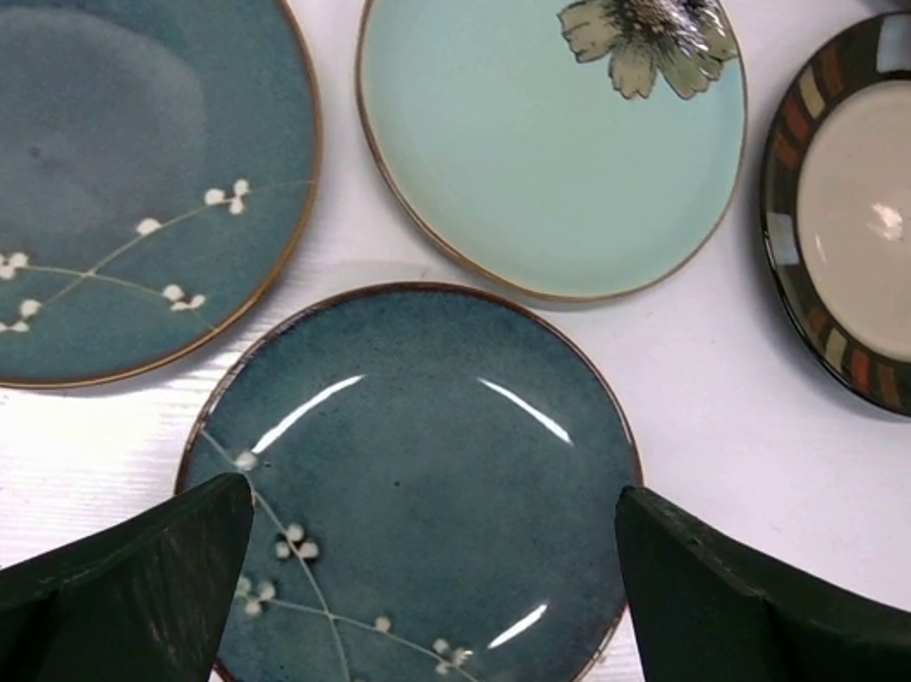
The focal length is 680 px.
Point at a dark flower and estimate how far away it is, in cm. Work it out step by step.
Pixel: (681, 38)
Edges: (571, 49), (736, 49)
Span in the image = 736 - 571 = 165 px
True span ≈ 8.5 cm
Depth = focal length × true span / span in the image = 680 × 8.5 / 165 = 35.0 cm
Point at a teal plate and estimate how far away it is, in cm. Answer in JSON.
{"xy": [557, 138], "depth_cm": 33.0}
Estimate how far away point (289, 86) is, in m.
0.282
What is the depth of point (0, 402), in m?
0.279
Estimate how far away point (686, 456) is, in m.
0.354
